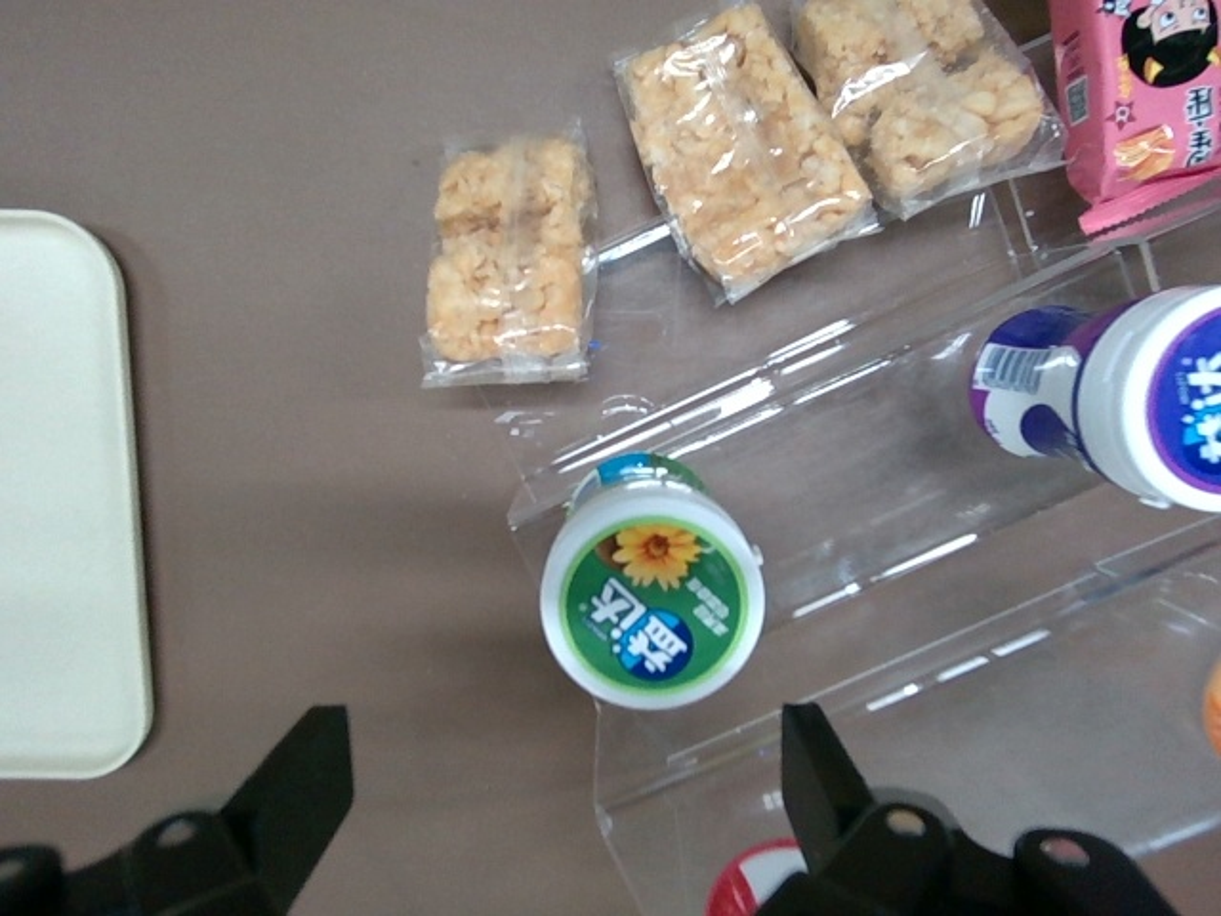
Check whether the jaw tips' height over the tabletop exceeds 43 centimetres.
No.
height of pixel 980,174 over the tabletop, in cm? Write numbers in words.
Six centimetres.
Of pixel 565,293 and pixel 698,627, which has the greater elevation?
Pixel 698,627.
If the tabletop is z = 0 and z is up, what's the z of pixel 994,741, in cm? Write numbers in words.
Thirteen centimetres.
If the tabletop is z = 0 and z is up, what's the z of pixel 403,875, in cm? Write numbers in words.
Zero centimetres.
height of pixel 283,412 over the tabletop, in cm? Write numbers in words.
Zero centimetres.
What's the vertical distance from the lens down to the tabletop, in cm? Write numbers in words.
Thirty-four centimetres.
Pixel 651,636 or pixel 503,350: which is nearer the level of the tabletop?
Pixel 503,350.
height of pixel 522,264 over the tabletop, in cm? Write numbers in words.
Five centimetres.
